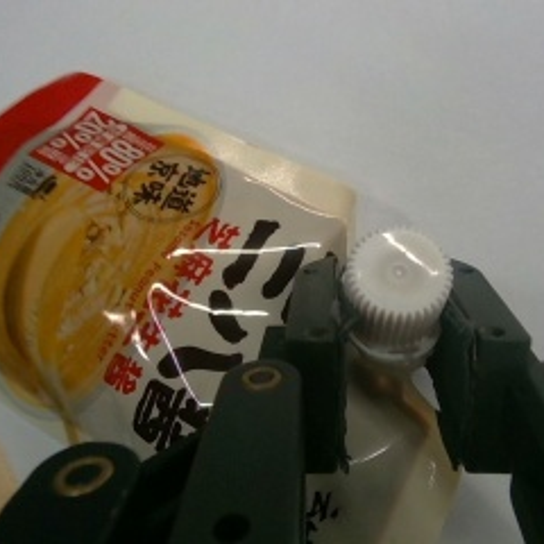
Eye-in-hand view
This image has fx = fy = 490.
Operator: The white ribbed screw cap width?
Robot: 0.02 m
